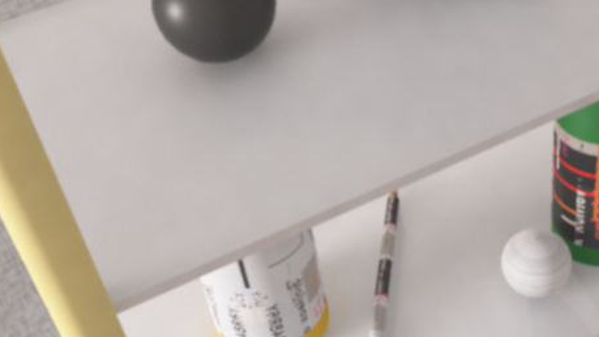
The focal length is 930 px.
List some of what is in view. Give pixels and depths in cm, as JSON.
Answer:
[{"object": "pen", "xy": [383, 280], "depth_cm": 55.2}, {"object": "ball", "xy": [537, 263], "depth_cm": 50.7}]

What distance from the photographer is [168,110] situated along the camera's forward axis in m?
0.43

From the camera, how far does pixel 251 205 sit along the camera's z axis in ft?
1.22

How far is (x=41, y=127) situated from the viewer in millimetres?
432

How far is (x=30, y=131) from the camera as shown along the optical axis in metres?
0.28

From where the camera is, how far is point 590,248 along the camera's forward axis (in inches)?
21.05

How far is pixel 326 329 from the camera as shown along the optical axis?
0.54 meters

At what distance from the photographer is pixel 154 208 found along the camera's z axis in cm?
37.8

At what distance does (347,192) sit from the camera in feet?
1.21
